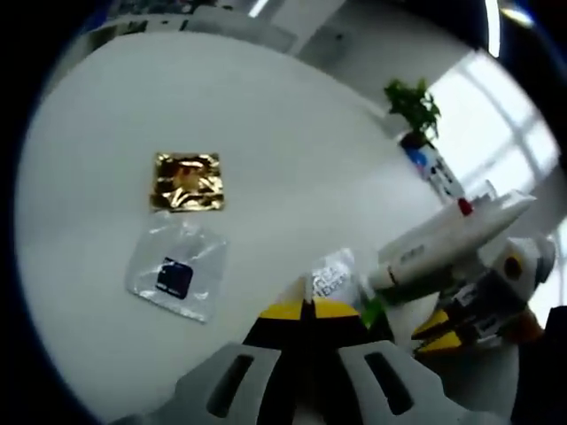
Is the dark square at <176, 276> less than 6cm away from where the picture was taken?
nope
How far is it from the round white table at <293, 132> over to the gold sachet at <188, 181>?
~18.3cm
Where along the depth axis is the gold sachet at <188, 181>, counting from the camera?
~13.3cm
At what distance from the camera does the potted plant at <415, 106> appear?
~68.2cm
Estimate how far the point at <183, 205> lies from the dark square at <176, 276> in the physical scene.
~5.4cm
Estimate the distance that separates the point at <384, 251> and the potted plant at <415, 106>.
~87.4cm
Figure out the depth difference between the point at <177, 90> and the closer point at <170, 148>
~3.9cm
The point at <335, 187> closer than the point at <275, 187>?
nope
